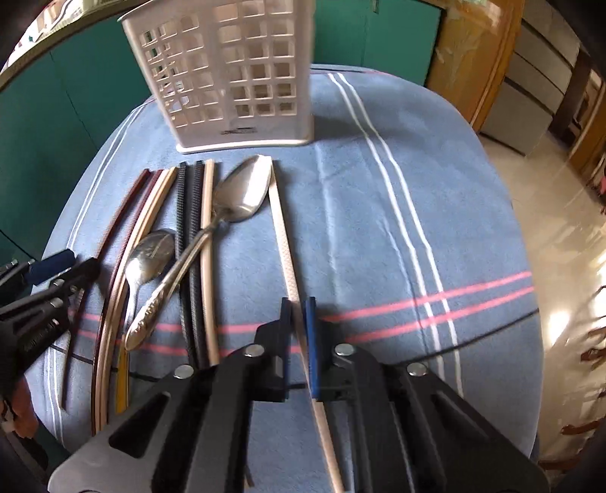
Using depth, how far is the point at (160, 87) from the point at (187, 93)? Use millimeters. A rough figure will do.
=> It's about 26 mm.
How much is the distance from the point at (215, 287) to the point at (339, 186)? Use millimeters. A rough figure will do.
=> Approximately 116 mm.
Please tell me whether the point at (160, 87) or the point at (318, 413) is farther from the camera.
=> It's the point at (160, 87).
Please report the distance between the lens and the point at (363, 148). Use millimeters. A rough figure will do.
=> Estimated at 194 mm.
